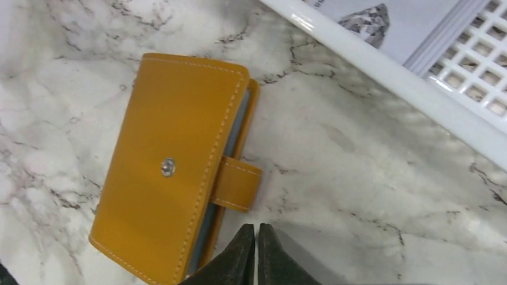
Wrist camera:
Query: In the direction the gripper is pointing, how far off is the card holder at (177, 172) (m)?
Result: 0.019 m
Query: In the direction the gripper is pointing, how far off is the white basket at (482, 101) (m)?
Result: 0.024 m
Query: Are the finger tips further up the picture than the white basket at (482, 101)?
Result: No
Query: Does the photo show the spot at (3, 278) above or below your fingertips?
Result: Below
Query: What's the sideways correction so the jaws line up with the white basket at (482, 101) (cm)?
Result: Right: 8.8 cm
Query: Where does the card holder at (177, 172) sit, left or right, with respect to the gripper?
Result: Left
